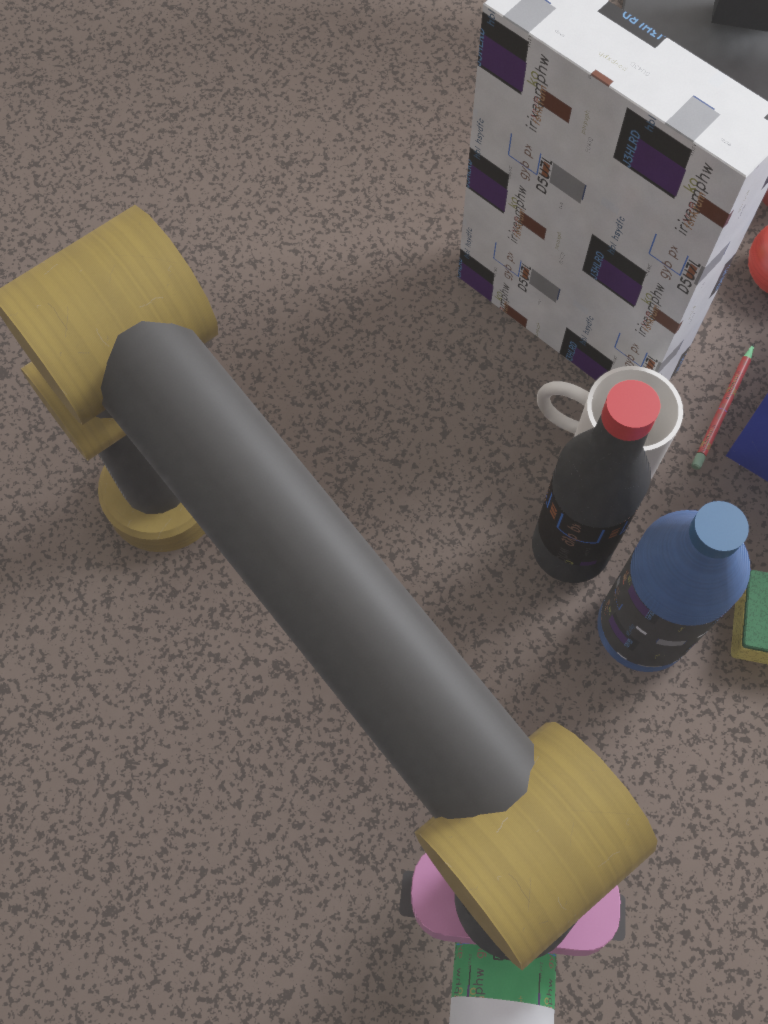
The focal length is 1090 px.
(1) If you stretched a string from the box at (605, 181) straight to the pen at (722, 410), how long would it be? Measure in cm.
Solution: 24.7 cm.
(2) How much distance lies between point (328, 619) and the bottle at (597, 487), point to point? Measure in cm.
Solution: 28.3 cm.
(3) dist point (587, 917) to point (625, 502)? Measure in cm.
Solution: 24.9 cm.
(4) Estimate the real-world distance between point (192, 471) and point (424, 617). Measure in cm.
Solution: 11.3 cm.
